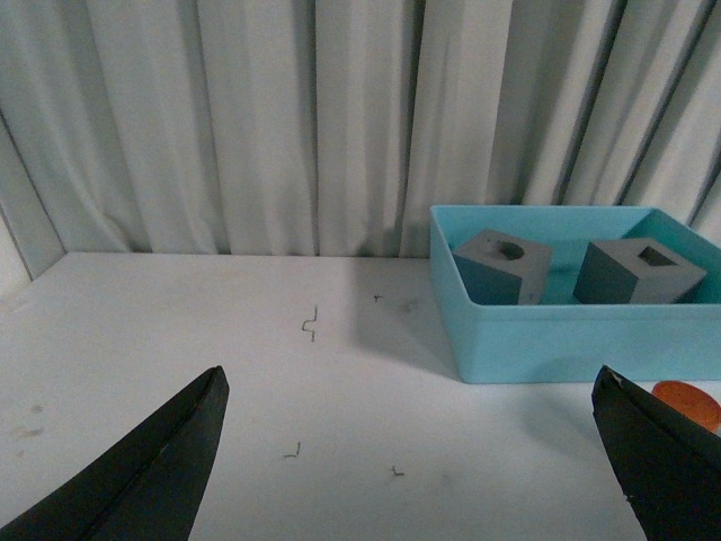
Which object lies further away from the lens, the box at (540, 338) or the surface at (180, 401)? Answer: The box at (540, 338)
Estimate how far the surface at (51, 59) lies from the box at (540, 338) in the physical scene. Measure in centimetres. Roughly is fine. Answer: 63 centimetres
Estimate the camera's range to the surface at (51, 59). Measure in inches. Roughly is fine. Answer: 21 inches
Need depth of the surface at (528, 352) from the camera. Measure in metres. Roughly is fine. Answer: 0.43 metres
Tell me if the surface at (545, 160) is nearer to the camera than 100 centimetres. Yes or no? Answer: Yes
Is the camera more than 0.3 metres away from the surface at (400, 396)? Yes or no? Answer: Yes
